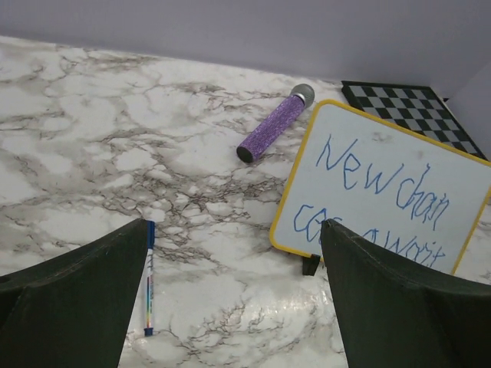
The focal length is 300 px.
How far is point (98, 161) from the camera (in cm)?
43.0
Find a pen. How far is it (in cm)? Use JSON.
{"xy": [149, 310], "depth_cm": 34.8}
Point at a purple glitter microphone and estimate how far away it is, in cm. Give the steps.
Location: (259, 139)
Edges: (268, 115), (283, 130)
Span in pixels = sqrt((283 - 268)^2 + (130 - 115)^2) = 21 px
Physical span ≈ 3.7 cm
Distance = focal length * physical span / span in pixels = 300 * 3.7 / 21 = 52.9 cm
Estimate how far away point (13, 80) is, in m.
0.457
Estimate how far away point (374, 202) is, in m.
0.420
